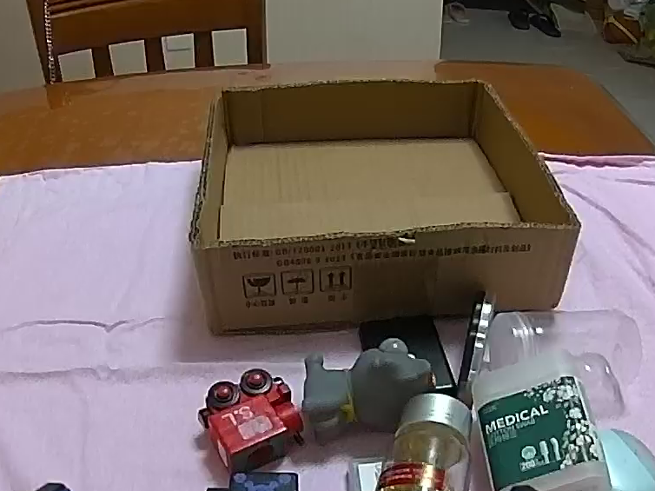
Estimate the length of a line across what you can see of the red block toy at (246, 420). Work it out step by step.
True size ≈ 5.2 cm
Edges: (209, 438), (292, 400)
Size in pixels = √((292 − 209)² + (438 − 400)²) = 91 px
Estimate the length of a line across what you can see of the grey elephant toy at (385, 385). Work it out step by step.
True size ≈ 7.3 cm
Edges: (302, 402), (433, 376)
Size in pixels = √((433 − 302)² + (402 − 376)²) = 134 px
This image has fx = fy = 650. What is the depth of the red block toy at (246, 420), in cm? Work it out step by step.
Depth = focal length × true size / size in pixels = 650 × 5.2 / 91 = 37.1 cm
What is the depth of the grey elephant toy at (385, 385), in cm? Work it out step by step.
Depth = focal length × true size / size in pixels = 650 × 7.3 / 134 = 35.4 cm
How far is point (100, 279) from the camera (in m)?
0.488
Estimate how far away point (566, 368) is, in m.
0.337
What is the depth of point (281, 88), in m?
0.564
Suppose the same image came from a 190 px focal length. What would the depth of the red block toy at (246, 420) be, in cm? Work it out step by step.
Depth = focal length × true size / size in pixels = 190 × 5.2 / 91 = 10.9 cm
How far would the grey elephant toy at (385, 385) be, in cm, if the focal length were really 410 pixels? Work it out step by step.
Depth = focal length × true size / size in pixels = 410 × 7.3 / 134 = 22.3 cm
